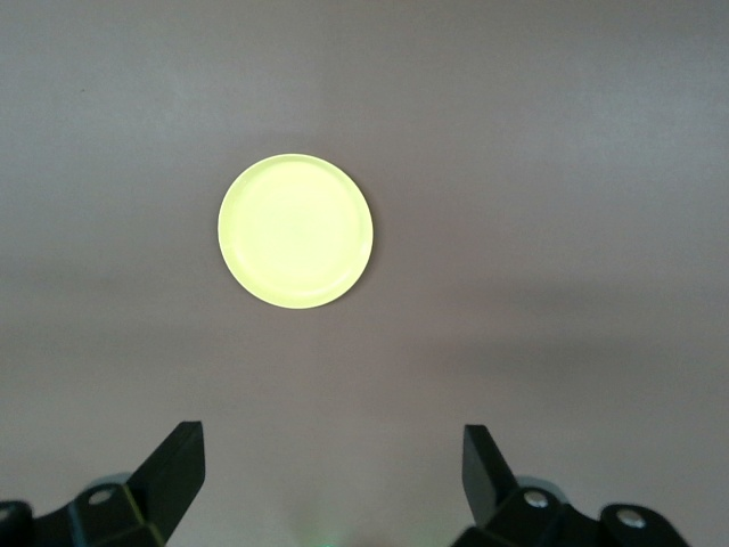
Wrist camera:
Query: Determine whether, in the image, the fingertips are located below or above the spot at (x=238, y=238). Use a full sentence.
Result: The fingertips appear below the spot at (x=238, y=238) in the image.
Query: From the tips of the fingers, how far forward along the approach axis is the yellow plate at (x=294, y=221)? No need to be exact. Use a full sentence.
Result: The forward offset of the yellow plate at (x=294, y=221) from the gripper's fingertips along the gripper's pointing direction is 39 cm.
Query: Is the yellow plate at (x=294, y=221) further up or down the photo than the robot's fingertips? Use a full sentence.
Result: In the photo, the yellow plate at (x=294, y=221) appears further up.
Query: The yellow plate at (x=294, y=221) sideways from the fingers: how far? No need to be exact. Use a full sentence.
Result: Compared with the fingertips, the yellow plate at (x=294, y=221) sits off to the side by 7 cm to the left.
